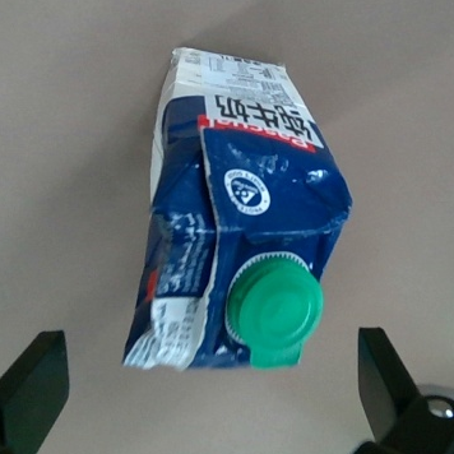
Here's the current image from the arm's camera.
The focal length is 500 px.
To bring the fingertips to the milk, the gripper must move 10 mm to the right, 41 mm up and 5 mm back.
